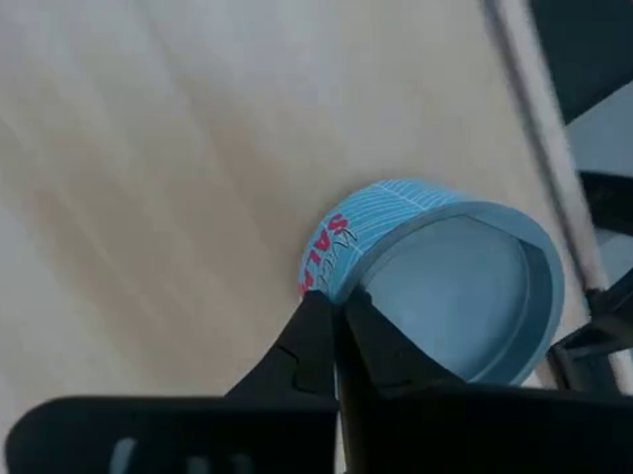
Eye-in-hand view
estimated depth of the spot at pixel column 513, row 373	13.9 centimetres.
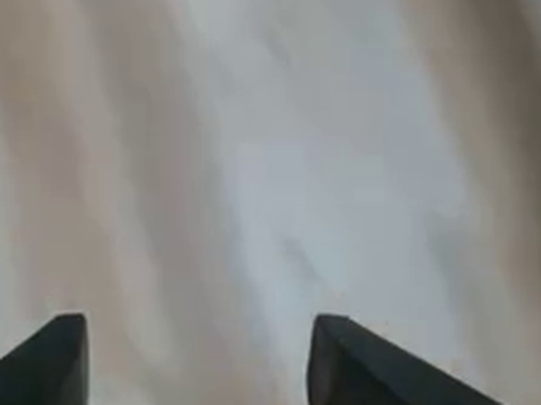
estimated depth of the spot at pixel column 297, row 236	30.9 centimetres.
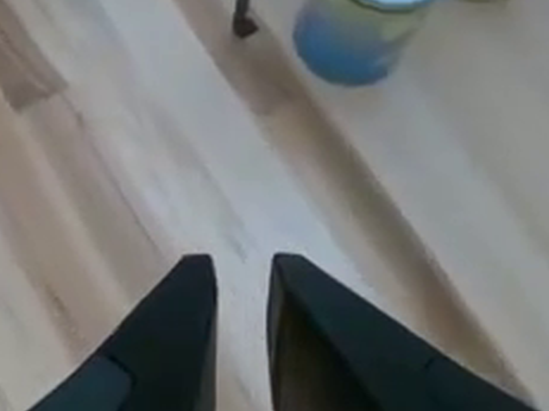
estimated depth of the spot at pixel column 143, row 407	6.3 centimetres.
